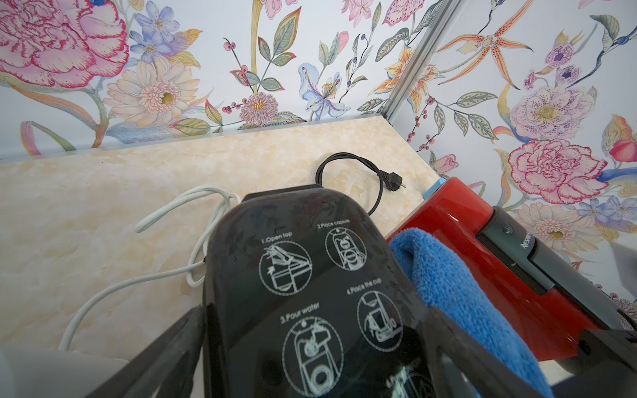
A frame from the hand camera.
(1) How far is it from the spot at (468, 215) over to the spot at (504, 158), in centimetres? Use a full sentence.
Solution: The vector from the spot at (468, 215) to the spot at (504, 158) has a length of 46.0 centimetres.
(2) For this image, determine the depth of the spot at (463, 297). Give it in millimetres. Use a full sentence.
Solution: Seen from the camera, the spot at (463, 297) lies at a depth of 111 millimetres.
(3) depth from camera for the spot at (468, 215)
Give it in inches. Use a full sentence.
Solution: From the viewpoint of this photo, the spot at (468, 215) is 9.4 inches away.
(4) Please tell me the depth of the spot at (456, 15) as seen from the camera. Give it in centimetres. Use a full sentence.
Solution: The estimated depth of the spot at (456, 15) from the camera is 56.8 centimetres.
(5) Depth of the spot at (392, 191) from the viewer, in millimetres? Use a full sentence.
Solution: The spot at (392, 191) lies at roughly 522 millimetres from the camera.
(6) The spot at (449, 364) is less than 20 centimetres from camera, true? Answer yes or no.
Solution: yes
